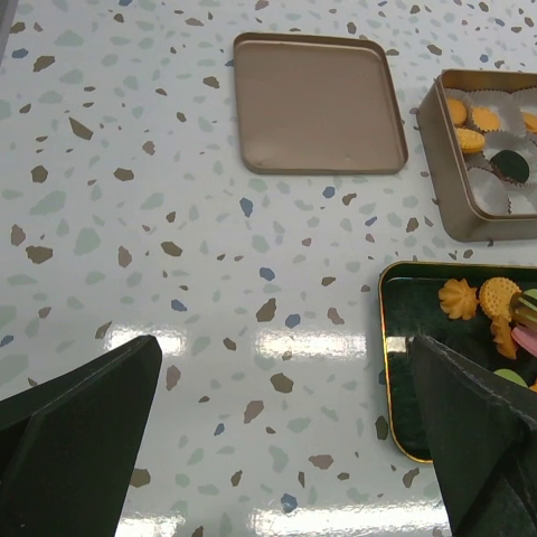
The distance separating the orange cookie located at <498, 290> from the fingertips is 35.6 cm.
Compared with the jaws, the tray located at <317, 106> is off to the right.
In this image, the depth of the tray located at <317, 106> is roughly 49.5 cm.
